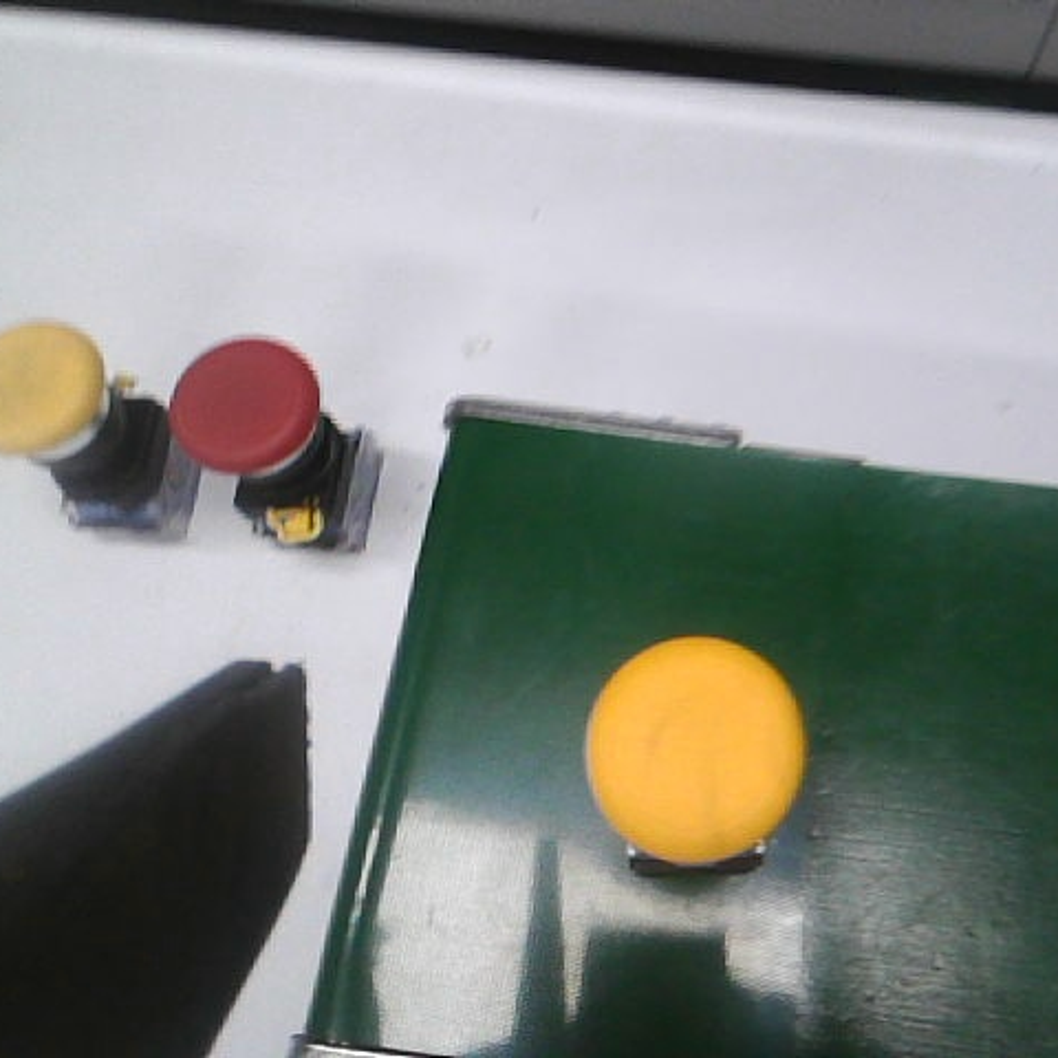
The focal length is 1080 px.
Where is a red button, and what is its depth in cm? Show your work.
Location: (245, 397)
Opposite edges: (170, 405), (318, 405)
Apparent span = 318 - 170 = 148 px
Physical span ~ 3.7 cm
Depth = focal length * physical span / apparent span = 1080 * 3.7 / 148 = 27.0 cm
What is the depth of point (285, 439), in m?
0.279
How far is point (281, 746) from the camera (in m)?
0.091
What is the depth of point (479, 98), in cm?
40.8
